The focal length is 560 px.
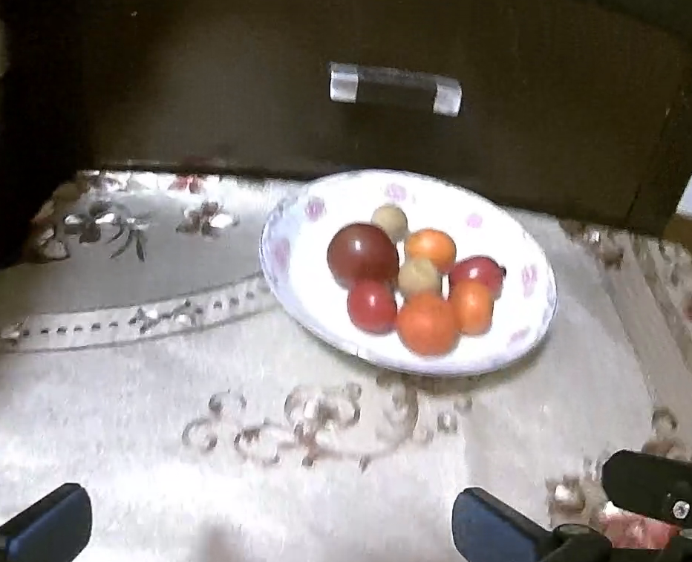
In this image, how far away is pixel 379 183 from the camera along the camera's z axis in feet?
1.274

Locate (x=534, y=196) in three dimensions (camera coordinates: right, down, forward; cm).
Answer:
(15.3, -7.1, 42.9)

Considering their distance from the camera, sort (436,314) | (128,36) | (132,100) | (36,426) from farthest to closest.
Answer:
(132,100) → (128,36) → (436,314) → (36,426)

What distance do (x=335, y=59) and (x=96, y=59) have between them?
168 mm

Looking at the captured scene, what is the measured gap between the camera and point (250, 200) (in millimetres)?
397

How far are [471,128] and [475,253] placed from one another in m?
0.096

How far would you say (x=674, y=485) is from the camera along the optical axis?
0.135m

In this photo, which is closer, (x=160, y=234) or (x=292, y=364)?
(x=292, y=364)

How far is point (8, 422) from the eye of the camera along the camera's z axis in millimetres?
231

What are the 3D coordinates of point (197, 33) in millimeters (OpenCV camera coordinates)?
(-94, -171, 341)

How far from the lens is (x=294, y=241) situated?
0.342m

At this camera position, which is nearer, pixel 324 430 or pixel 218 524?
pixel 218 524

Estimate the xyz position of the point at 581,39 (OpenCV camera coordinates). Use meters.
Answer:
(0.170, -0.174, 0.342)

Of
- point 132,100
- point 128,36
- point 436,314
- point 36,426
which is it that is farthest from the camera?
point 132,100

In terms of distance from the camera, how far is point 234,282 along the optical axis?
33.4 centimetres

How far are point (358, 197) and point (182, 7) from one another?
0.179 meters

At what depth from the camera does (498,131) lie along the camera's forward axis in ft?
1.286

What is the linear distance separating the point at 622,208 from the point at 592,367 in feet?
0.603

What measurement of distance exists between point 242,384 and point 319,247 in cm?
11.2

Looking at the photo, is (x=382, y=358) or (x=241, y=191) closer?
(x=382, y=358)

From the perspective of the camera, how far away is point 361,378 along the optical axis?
0.292 m

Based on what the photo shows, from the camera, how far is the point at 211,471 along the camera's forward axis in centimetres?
23.5

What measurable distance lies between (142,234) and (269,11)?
17.4 centimetres
